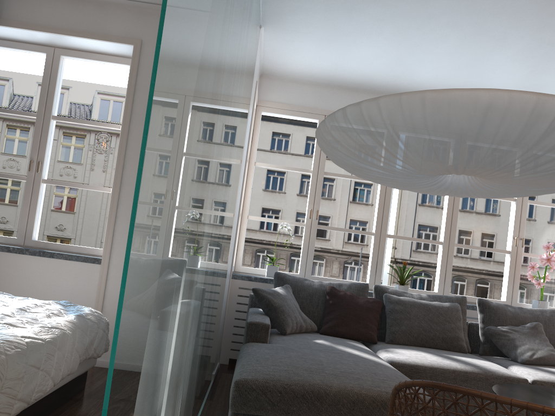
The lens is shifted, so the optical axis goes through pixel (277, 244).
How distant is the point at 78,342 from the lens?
8.11ft

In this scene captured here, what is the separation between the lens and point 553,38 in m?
3.40

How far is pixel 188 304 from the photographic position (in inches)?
66.6

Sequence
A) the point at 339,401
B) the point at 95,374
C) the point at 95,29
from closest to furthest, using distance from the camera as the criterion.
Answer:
the point at 339,401 < the point at 95,374 < the point at 95,29

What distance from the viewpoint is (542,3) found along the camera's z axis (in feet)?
9.93

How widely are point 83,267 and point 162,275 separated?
9.10ft

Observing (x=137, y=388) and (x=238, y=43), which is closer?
(x=137, y=388)

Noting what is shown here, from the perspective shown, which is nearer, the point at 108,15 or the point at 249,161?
the point at 108,15

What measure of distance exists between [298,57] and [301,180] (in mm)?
57363

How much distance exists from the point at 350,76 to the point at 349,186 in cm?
5559

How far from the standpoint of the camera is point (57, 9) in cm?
373

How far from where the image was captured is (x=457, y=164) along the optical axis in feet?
6.70

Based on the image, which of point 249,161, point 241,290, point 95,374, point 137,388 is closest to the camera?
point 137,388

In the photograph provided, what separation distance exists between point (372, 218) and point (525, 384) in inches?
2220

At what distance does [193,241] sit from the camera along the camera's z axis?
160 cm

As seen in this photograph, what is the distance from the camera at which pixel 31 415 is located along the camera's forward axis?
7.51ft

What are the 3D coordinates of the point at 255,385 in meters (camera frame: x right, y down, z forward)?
(-0.10, 0.63, 2.13)

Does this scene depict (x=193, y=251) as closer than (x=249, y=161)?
Yes

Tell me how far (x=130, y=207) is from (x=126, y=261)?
2991 mm

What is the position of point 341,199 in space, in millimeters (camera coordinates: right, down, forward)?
(7898, -5512, 59444)

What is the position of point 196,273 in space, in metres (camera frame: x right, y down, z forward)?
(-0.31, 0.11, 1.80)

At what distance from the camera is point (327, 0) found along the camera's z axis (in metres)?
3.31

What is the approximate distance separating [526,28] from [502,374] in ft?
7.82
